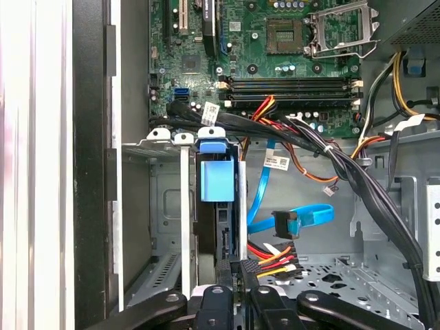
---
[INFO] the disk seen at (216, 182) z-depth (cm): 17.6
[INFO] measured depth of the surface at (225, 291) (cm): 11.1
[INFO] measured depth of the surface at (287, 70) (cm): 30.9
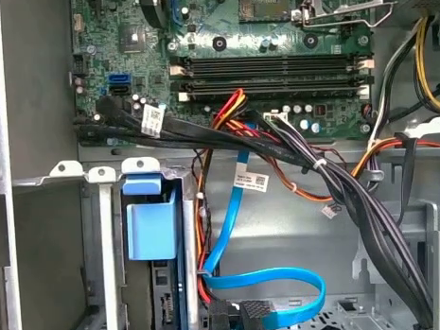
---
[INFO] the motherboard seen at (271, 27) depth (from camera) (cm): 31.0
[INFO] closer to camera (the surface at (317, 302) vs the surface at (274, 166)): surface at (317, 302)
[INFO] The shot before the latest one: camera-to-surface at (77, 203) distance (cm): 15.9
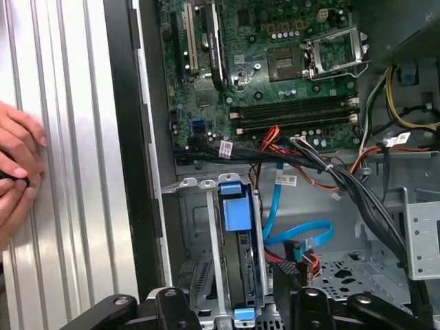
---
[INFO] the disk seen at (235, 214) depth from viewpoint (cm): 22.6
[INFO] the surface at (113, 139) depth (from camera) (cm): 39.7
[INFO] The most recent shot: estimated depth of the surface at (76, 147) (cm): 40.2
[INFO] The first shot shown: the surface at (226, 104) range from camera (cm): 29.5
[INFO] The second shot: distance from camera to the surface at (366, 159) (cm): 29.2
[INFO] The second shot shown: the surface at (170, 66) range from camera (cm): 29.1
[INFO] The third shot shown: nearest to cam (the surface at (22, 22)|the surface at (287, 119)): surface at (287, 119)
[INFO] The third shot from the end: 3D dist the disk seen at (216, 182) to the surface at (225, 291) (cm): 7.7
